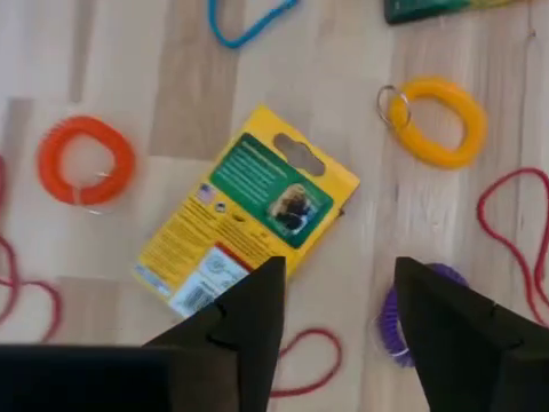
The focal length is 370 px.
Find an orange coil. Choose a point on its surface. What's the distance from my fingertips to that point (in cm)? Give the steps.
Where the fingertips would meet: at (341, 270), depth ≈ 10.9 cm
Orange coil: at (80, 125), depth ≈ 21.3 cm
Ahead = object depth - fingertip depth = 21.3 - 10.9 = 10.4 cm
Right of the fingertips ≈ -14.0 cm
Down from the fingertips ≈ -6.6 cm
Distance = sqrt(ahead^2 + right^2 + down^2) = sqrt(10.4^2 + (-14.0)^2 + (-6.6)^2) = 18.6 cm
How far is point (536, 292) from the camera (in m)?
0.201
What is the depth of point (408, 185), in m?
0.207
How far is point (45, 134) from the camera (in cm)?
21.6
